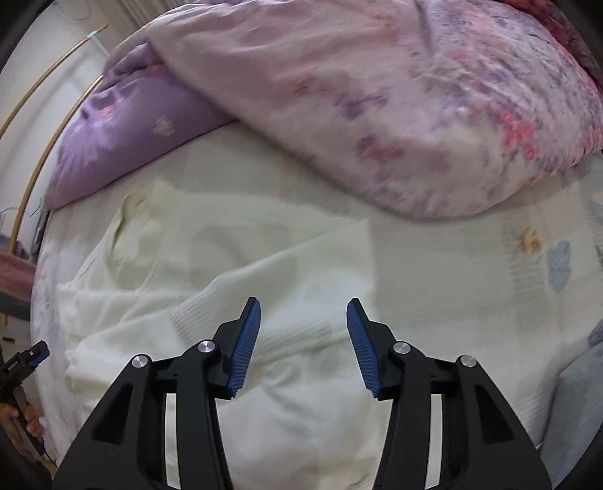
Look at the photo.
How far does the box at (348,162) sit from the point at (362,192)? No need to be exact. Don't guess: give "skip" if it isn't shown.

skip

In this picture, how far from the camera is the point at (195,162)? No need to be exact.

31 cm from the camera.

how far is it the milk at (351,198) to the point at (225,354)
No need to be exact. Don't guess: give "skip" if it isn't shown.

skip

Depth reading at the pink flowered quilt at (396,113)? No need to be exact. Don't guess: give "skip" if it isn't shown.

Somewhere near 18 cm.

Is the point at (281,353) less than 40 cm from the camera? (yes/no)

yes

